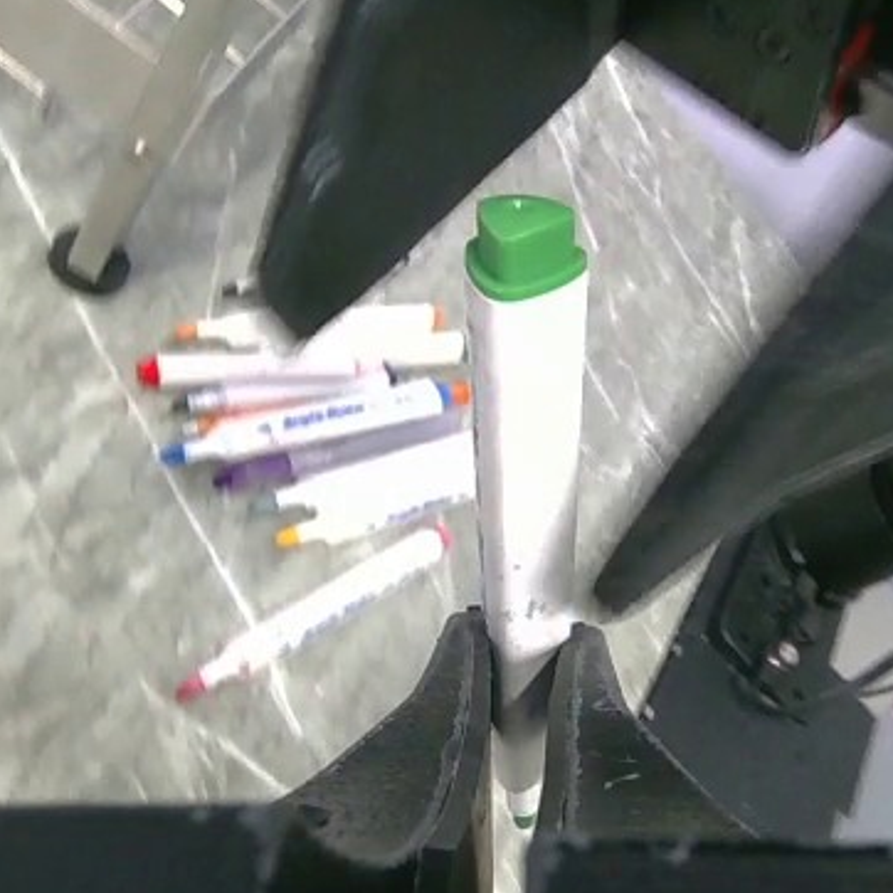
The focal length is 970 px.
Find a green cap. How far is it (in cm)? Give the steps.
Position in the image: (524, 252)
Edges: (467, 247), (580, 247)
Size in pixels = 580 - 467 = 113 px
Physical size ~ 1.1 cm
Depth = focal length * physical size / size in pixels = 970 * 1.1 / 113 = 9.4 cm
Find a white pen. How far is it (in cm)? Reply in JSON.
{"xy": [388, 571], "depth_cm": 33.4}
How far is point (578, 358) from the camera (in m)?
0.10
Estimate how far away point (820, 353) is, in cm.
9.8
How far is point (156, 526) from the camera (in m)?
0.29
